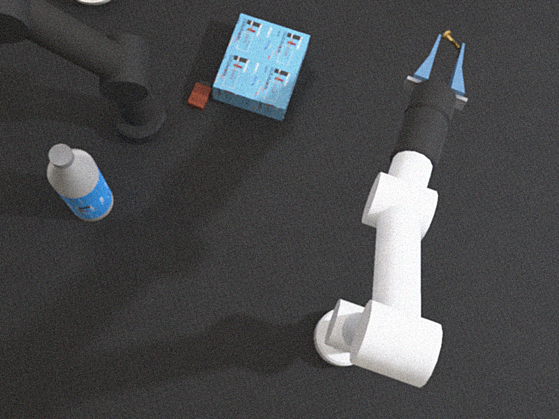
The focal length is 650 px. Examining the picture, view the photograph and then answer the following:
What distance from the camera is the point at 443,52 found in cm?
117.3

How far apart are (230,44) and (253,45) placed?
0.039 meters

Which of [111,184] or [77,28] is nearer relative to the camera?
[77,28]

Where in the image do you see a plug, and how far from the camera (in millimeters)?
[200, 95], 1098 millimeters

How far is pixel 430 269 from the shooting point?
1.059 m

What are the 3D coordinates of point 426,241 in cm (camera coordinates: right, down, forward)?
(24.4, 5.3, 107.2)

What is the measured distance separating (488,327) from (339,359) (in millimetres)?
256

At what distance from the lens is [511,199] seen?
1105 mm

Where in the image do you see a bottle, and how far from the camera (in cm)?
(79, 182), 88.5 cm

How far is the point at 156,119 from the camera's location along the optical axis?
105.5 cm

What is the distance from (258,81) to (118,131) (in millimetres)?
243

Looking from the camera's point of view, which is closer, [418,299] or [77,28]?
[418,299]

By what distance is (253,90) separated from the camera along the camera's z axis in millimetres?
1070

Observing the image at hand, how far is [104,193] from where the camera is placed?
977 millimetres

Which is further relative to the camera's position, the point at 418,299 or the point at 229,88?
the point at 229,88

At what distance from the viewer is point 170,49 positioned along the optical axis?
113.1 centimetres

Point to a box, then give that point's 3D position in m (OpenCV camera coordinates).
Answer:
[260,67], at (-0.031, -0.238, 1.082)

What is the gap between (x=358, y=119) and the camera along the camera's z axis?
3.684 ft

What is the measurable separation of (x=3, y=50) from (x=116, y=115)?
9.58 inches

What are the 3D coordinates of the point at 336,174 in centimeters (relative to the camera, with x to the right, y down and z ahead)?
(9.6, -6.0, 109.2)
